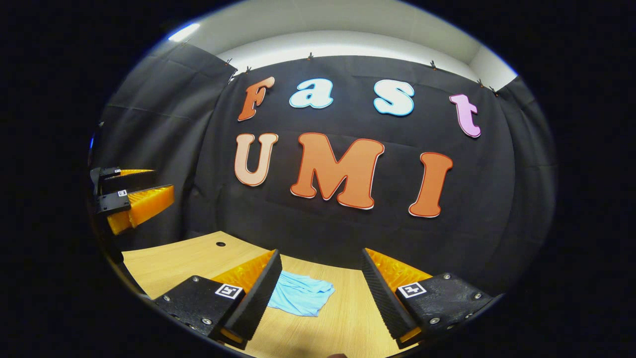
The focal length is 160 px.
Is the point at <255, 153> in excess of 34 cm from the lens? Reply YES or NO.
YES

Tell me how far into the scene the point at <300, 80> sits, measured from the camera.
It's about 74.3 cm away.

Let me know the depth of the point at <402, 113>.
That's 59.5 cm.

So how far away from us is the point at <241, 251> in this picture?
Roughly 64.4 cm from the viewpoint.

Which is nearer to us in this shot, the point at <406, 195> or the point at <256, 144>?
The closer one is the point at <406, 195>.

Please estimate how far the point at <402, 113> lies from the point at <203, 106>.
Approximately 124.2 cm.

